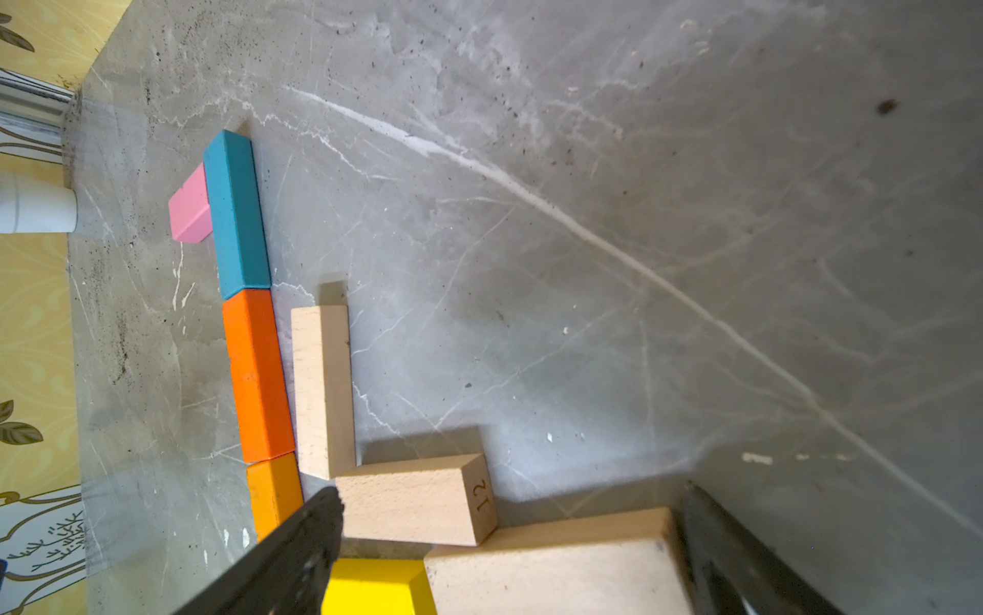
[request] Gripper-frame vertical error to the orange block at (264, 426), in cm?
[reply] It's 5.0 cm down.
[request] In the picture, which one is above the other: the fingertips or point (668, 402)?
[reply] Point (668, 402) appears above the fingertips in the picture.
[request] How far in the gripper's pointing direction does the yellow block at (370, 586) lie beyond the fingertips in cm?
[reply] 1.9 cm along the approach axis.
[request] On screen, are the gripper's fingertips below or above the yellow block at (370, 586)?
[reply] The gripper's fingertips appear above the yellow block at (370, 586) in the camera image.
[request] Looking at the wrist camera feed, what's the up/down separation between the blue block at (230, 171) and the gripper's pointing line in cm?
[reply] You need 6.5 cm up.
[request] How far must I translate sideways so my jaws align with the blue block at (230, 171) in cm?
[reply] Something like 16.2 cm left.
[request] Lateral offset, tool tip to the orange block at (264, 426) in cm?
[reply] 13.2 cm left, roughly.
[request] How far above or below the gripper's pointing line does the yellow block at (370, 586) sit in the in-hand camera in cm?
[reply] Just 7.5 cm down.
